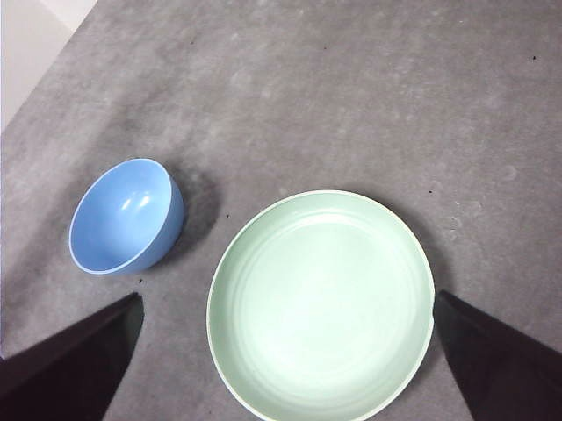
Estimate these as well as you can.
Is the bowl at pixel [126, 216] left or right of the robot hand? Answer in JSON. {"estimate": "left"}
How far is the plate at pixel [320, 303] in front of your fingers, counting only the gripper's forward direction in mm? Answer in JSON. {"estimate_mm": 189}
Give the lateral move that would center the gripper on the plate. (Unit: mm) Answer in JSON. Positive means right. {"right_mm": 28}
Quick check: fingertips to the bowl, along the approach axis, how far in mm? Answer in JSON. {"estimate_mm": 342}
